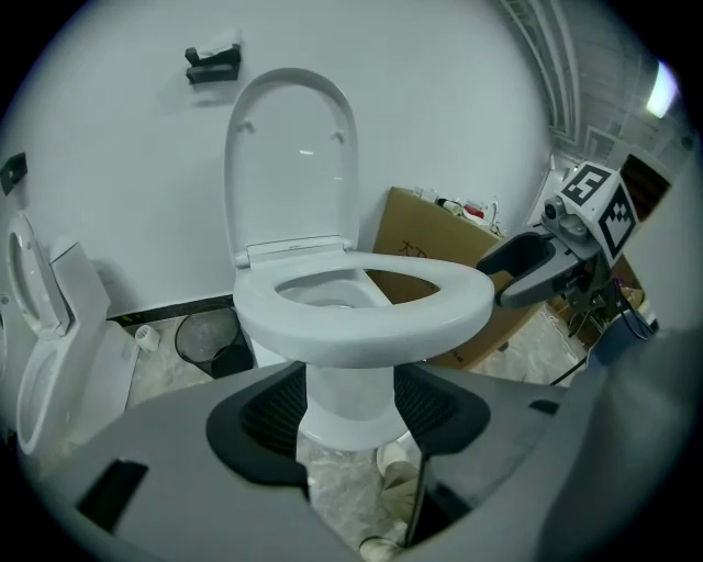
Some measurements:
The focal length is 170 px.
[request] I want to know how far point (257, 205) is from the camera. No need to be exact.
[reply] It's roughly 40 centimeters from the lens.
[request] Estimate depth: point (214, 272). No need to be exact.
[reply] 68 centimeters.
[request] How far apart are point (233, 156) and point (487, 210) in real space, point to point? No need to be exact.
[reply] Estimated: 147 centimeters.
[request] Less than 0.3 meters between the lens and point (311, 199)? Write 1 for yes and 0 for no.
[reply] 0
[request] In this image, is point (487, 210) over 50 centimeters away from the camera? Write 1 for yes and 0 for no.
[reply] 1
